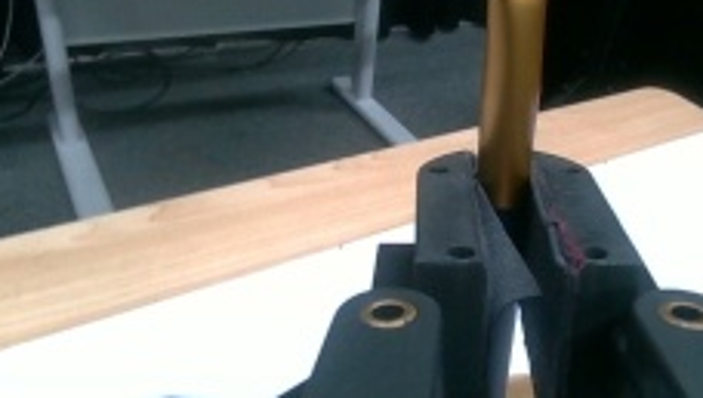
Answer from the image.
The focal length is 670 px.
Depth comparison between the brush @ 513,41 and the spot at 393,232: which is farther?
the spot at 393,232

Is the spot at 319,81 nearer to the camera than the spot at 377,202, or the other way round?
the spot at 377,202

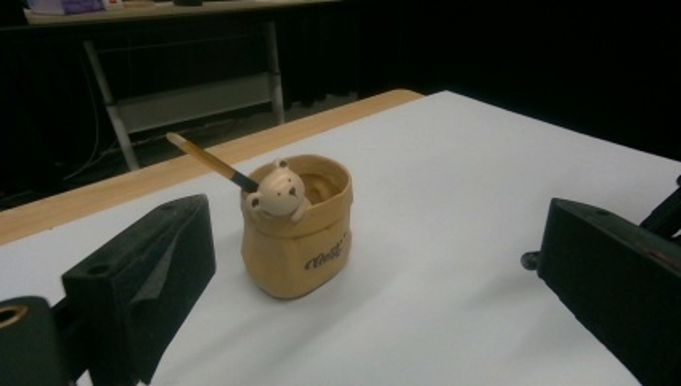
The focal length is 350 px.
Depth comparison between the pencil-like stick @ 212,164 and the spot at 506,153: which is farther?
the spot at 506,153

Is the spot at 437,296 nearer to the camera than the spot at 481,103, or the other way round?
the spot at 437,296

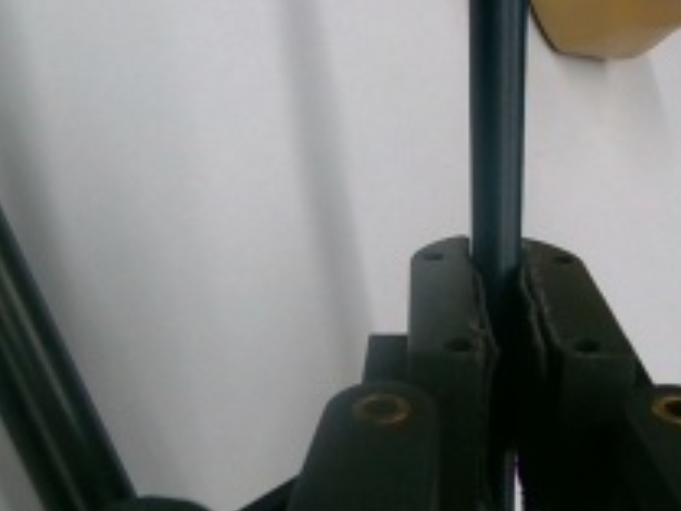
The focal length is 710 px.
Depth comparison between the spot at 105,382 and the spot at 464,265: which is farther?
the spot at 105,382

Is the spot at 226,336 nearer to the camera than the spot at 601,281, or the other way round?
the spot at 226,336

